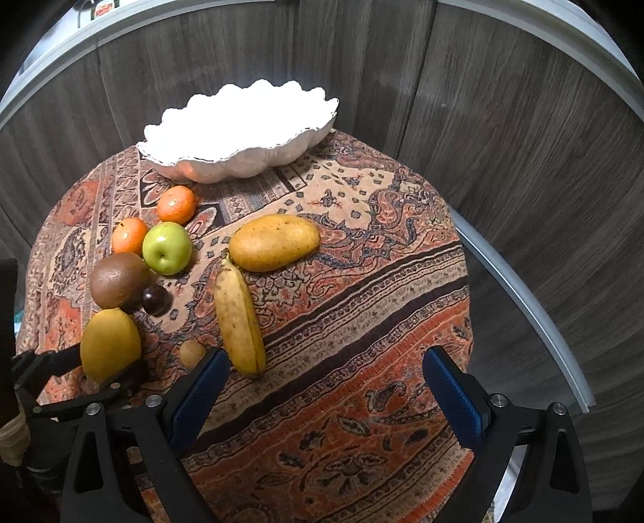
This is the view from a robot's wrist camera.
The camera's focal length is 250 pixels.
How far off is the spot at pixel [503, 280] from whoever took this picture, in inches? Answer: Estimated at 12.4in.
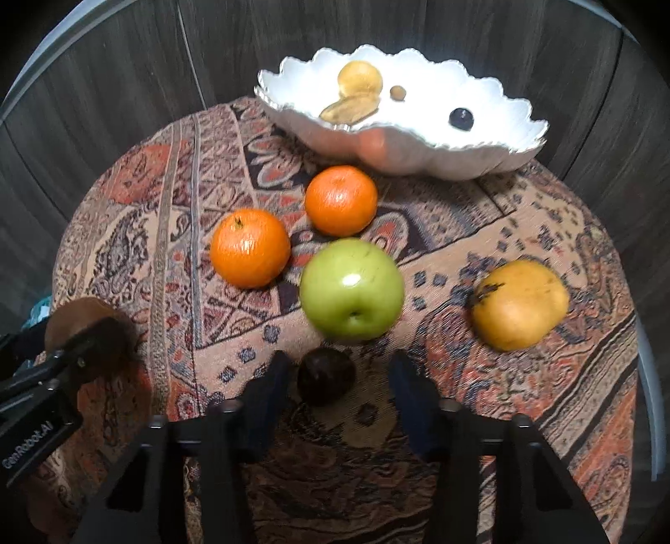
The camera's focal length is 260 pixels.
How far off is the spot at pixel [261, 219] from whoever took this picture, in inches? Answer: Estimated at 5.2in.
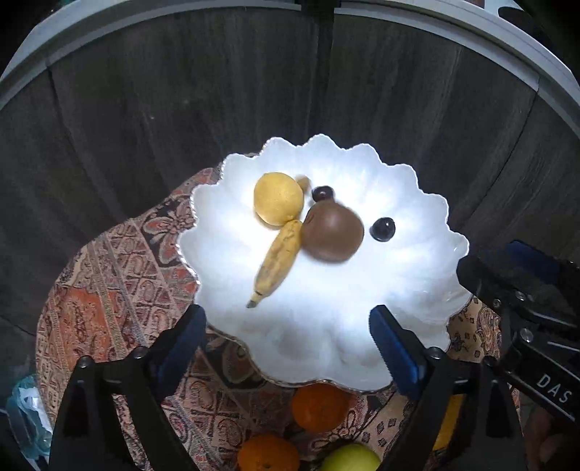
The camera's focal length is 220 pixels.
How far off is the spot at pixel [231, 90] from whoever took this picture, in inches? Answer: Estimated at 11.4in.
